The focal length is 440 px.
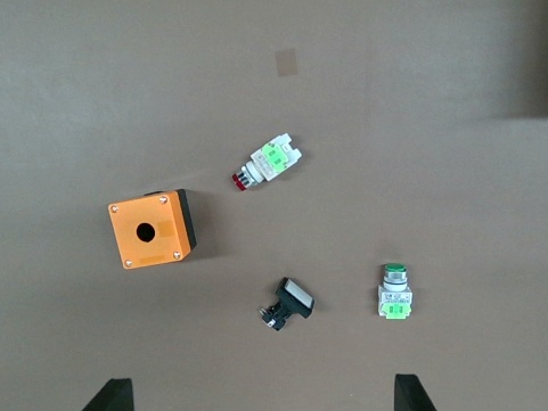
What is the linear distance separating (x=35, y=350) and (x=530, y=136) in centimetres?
69.3

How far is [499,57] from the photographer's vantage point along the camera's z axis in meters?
0.500

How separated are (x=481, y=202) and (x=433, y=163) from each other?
77mm

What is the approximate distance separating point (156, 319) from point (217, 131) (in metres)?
0.258

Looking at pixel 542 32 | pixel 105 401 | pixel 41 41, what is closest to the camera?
pixel 105 401

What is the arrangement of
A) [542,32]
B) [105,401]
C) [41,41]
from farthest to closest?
[41,41] → [542,32] → [105,401]

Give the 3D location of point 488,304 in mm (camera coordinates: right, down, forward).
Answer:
(274, 126, 545)

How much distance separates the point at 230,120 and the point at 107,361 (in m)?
0.364

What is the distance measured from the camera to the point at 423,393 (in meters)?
0.131

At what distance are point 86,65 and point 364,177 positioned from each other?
1.176 ft

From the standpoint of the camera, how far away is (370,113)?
1.711ft

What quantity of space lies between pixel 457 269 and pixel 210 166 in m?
0.334

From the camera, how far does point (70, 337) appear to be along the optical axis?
0.598 meters

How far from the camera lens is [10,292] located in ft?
1.949

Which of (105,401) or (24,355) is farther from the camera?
(24,355)

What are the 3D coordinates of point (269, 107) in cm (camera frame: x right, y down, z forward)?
(-0.5, -11.6, 53.0)

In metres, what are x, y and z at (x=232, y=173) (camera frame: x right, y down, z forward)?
(-0.049, -0.039, 0.546)

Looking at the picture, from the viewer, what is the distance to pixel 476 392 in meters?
0.565

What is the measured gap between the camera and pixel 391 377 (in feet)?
1.875

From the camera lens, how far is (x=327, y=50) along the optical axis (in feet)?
1.687

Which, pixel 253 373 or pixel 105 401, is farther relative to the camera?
pixel 253 373

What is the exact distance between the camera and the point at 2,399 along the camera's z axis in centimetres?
62.0

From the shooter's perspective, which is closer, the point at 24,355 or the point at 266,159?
the point at 266,159
